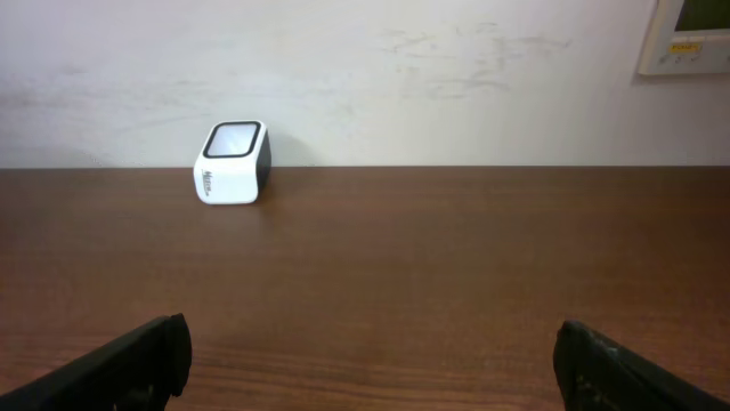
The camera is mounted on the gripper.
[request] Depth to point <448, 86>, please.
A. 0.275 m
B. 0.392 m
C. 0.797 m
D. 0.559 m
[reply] D
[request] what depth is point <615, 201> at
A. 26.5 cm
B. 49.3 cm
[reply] B
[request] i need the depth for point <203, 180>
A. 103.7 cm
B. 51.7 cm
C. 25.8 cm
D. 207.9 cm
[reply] B
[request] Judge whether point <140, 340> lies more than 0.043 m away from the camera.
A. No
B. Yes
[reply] B
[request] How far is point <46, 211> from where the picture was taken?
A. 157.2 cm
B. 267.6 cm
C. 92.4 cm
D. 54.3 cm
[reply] D
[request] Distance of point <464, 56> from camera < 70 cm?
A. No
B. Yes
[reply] B
